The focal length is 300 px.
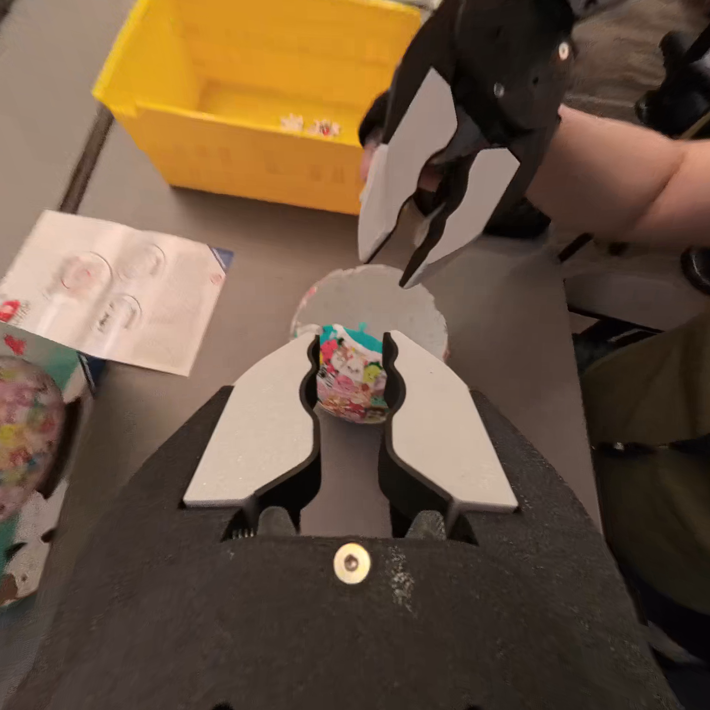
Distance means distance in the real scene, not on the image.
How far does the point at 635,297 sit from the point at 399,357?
62.0cm

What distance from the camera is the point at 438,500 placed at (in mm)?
64

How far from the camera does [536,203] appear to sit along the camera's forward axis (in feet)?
1.057

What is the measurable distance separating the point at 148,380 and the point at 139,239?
163mm

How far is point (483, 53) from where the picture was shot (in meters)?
0.144

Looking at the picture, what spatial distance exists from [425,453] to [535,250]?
41.2cm

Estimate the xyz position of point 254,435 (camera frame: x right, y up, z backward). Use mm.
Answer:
(-26, -21, -77)

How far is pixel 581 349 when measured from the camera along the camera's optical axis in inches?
19.73

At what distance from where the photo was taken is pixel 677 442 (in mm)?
291

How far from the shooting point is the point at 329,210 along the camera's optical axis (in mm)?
369

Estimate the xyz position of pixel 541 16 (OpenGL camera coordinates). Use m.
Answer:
(0.092, 0.167, -0.147)

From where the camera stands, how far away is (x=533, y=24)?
5.77 inches

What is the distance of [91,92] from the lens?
38.3cm

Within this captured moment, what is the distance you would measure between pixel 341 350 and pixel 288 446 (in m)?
0.120

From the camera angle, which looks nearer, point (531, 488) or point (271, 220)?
point (531, 488)

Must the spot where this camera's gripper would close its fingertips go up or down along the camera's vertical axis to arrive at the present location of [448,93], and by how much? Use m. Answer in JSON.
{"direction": "up", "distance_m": 0.121}

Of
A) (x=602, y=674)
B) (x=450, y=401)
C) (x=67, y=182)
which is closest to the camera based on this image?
(x=602, y=674)

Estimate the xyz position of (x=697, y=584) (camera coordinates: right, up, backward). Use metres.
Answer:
(0.356, -0.238, -0.310)

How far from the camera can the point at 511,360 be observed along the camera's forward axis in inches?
13.30

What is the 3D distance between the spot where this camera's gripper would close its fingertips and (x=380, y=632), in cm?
11.3

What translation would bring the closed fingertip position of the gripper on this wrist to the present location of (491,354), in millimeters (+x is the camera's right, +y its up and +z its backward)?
(156, -7, -193)

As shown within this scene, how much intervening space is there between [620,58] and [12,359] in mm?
2827

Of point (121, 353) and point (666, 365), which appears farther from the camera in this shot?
point (666, 365)

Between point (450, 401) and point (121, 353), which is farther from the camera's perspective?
point (121, 353)

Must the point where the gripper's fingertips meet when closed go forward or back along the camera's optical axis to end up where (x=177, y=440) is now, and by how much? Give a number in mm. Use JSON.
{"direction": "back", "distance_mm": 69}

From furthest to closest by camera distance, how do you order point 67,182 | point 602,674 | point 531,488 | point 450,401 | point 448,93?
1. point 67,182
2. point 448,93
3. point 450,401
4. point 531,488
5. point 602,674

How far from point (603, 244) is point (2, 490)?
1818 mm
